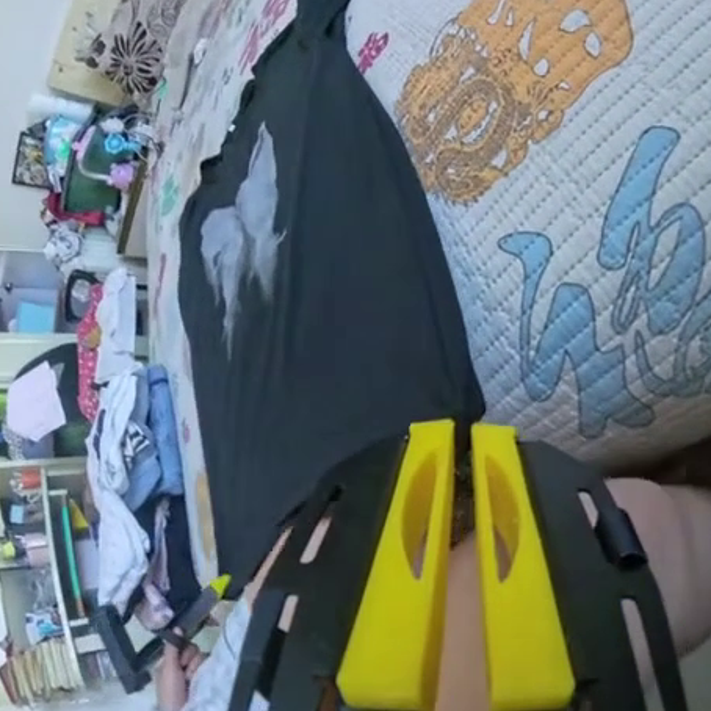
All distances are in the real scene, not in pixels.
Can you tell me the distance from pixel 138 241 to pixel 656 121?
6.557 ft

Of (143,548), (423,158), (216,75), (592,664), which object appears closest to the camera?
(592,664)

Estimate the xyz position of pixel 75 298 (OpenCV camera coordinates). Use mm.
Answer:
(-1140, -264, 1647)

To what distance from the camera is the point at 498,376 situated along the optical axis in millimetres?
206

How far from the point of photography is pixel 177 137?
1.116 metres

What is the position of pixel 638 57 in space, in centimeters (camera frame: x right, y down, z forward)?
(11.4, -14.1, 14.7)

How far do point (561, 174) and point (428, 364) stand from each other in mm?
116

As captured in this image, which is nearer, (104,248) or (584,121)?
(584,121)

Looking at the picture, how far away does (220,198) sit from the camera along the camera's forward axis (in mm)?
565

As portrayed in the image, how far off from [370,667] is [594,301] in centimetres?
16.5

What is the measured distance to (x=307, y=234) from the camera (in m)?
0.356

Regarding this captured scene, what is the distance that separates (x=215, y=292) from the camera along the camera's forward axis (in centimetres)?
54.5

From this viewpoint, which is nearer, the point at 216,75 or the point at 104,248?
the point at 216,75

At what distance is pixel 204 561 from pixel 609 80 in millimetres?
689

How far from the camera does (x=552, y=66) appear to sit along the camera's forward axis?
0.183m

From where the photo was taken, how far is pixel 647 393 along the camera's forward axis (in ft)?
0.548

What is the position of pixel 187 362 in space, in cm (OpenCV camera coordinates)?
(-26.4, 0.5, 67.7)

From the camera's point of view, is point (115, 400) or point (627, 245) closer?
point (627, 245)

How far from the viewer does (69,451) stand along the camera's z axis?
1.937 metres

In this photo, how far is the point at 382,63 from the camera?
0.307 m

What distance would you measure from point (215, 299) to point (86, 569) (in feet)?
6.794

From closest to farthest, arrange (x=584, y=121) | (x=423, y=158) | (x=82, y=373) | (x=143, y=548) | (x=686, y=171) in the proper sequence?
(x=686, y=171), (x=584, y=121), (x=423, y=158), (x=143, y=548), (x=82, y=373)

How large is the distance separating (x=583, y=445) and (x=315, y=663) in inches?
7.51
